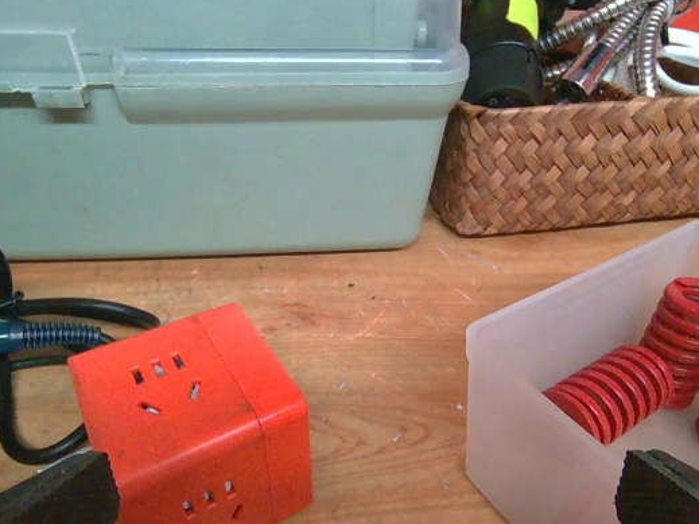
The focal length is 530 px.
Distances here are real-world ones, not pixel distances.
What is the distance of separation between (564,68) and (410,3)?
0.511 ft

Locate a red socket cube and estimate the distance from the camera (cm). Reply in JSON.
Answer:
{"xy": [191, 434], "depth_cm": 14.5}

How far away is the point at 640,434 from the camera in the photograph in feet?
0.70

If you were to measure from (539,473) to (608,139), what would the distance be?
9.19 inches

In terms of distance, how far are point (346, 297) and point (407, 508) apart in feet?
0.42

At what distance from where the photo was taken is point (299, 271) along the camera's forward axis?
31.2 centimetres

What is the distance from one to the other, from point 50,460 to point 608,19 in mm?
401

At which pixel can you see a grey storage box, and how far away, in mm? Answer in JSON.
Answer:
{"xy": [191, 97], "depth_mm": 250}

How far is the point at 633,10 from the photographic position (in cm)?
34.7

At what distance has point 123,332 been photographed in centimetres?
26.1

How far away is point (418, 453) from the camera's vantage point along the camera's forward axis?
0.682 ft

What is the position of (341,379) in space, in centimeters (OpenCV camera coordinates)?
(-0.4, 5.4, 24.2)

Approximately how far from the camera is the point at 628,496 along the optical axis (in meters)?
0.09

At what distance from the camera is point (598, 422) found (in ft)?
0.61

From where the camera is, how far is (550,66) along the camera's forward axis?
1.185 ft

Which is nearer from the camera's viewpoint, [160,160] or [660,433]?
[660,433]

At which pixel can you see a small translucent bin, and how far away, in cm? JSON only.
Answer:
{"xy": [528, 420], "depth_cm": 15.1}

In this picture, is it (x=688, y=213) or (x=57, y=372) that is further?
(x=688, y=213)

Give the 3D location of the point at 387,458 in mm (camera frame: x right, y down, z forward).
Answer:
(15, 79, 206)

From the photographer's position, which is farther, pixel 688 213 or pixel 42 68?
pixel 688 213

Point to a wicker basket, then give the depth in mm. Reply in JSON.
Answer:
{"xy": [595, 165], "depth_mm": 323}
